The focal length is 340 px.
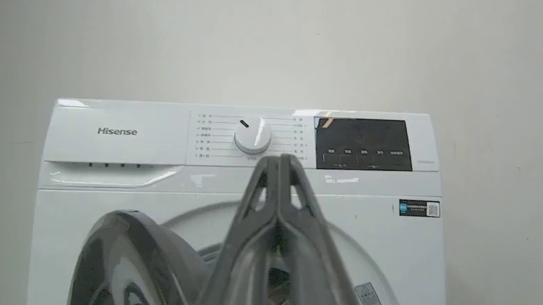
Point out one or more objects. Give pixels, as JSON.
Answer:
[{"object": "door", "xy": [121, 292]}]

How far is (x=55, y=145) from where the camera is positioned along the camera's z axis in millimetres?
515

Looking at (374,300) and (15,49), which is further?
(15,49)

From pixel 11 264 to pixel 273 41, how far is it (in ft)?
3.308

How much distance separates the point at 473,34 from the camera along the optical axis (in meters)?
1.108

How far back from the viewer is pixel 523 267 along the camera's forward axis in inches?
42.40

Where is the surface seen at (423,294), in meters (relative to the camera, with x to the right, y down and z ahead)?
(0.230, 0.216, 0.511)

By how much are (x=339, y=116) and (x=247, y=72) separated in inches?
21.88

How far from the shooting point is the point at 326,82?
106.8 centimetres

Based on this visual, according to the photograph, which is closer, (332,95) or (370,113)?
(370,113)

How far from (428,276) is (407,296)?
4.5cm

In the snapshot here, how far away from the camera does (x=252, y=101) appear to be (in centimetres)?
105.2

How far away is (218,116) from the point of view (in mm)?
550

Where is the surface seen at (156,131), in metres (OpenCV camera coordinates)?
(-0.178, -0.032, 0.536)

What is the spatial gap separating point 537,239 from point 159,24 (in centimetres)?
140.4

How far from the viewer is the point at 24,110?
1.017 m

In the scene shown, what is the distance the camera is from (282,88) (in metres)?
1.059
